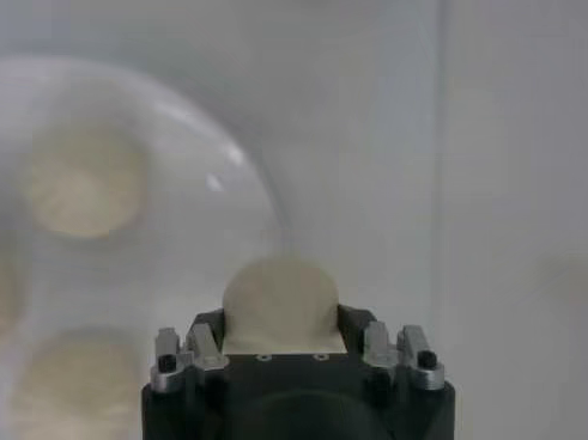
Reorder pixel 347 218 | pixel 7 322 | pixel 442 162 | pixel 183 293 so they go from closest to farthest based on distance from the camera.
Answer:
pixel 7 322
pixel 183 293
pixel 347 218
pixel 442 162

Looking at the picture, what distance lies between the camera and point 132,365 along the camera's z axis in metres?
0.278

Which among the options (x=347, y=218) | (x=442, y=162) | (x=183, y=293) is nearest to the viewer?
(x=183, y=293)

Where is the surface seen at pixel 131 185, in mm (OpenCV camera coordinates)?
(-119, -25, 281)

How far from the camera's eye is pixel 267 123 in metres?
0.344

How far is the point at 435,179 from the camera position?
44.3 cm

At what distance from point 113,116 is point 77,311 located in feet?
0.455

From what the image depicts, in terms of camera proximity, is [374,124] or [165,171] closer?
[165,171]

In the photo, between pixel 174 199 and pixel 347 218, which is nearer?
pixel 174 199

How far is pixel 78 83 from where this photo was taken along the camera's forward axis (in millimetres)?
260

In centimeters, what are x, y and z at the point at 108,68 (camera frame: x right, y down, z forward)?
(-13.3, -10.8, 27.4)

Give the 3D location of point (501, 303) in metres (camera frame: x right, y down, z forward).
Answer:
(0.205, 0.083, 0.406)

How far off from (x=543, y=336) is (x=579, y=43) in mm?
294

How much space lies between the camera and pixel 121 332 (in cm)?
27.6

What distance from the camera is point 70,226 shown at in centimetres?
26.2

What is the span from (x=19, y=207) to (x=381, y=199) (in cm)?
31.0

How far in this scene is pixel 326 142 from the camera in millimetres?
374

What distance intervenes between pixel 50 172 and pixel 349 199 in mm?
252

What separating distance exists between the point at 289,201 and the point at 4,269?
0.717 ft

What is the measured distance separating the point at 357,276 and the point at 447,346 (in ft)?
0.433

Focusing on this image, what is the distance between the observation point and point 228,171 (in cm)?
30.7

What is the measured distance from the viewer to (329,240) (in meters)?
0.373

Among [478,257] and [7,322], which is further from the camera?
[478,257]
